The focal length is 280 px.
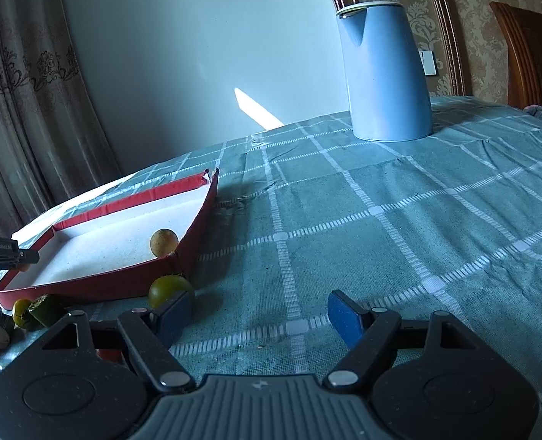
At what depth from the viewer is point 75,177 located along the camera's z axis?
109.3 centimetres

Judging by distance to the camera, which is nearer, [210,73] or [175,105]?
[210,73]

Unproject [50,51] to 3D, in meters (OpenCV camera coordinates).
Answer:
(-1.036, -0.817, 0.875)

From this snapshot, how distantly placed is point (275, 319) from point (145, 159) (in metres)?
1.342

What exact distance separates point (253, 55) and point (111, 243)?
0.943 meters

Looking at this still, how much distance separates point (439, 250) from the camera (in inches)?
7.20

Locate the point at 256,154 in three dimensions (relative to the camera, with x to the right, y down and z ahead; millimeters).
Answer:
(-26, -116, 499)

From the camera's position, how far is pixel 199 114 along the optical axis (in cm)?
115.0

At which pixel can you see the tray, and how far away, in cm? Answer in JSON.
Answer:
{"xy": [109, 278], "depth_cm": 21.2}

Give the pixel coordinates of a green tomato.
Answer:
[168,291]

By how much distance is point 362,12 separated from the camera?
328 millimetres

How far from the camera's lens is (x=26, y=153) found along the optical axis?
823 millimetres

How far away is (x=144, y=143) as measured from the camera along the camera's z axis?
125.8cm

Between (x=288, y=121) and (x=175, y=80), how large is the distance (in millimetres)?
524

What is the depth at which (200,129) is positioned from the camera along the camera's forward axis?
1.183m

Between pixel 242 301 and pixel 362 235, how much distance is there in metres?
0.108

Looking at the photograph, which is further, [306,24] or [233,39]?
[233,39]

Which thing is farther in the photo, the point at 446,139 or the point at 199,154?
the point at 199,154

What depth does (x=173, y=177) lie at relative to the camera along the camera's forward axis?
0.521 metres

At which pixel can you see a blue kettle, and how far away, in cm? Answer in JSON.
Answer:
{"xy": [385, 71], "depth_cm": 36.6}

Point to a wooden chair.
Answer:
[534, 56]
